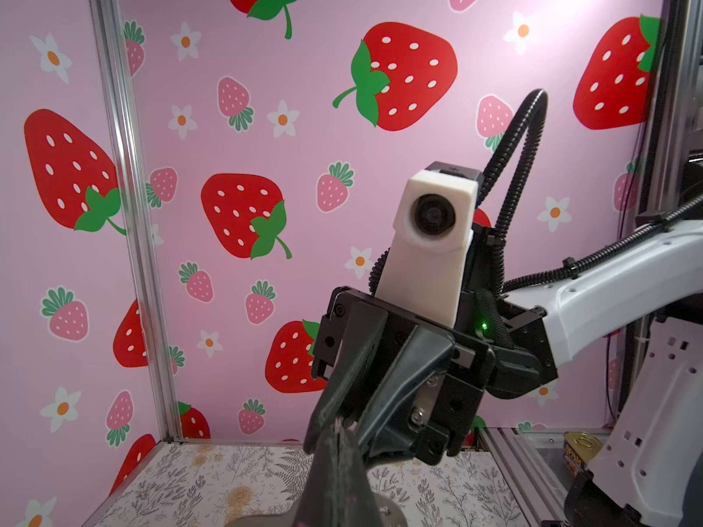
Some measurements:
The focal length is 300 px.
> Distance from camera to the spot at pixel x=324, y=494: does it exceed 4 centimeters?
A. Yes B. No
A
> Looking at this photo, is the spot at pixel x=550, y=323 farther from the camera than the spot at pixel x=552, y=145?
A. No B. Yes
A
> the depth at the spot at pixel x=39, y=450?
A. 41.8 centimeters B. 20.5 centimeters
A
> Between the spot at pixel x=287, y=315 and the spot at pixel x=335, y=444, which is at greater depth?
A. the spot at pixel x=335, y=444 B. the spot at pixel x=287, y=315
B
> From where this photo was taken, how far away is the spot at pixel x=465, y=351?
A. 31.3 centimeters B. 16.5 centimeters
B
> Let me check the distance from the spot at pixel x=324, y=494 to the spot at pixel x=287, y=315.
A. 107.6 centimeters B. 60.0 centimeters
B
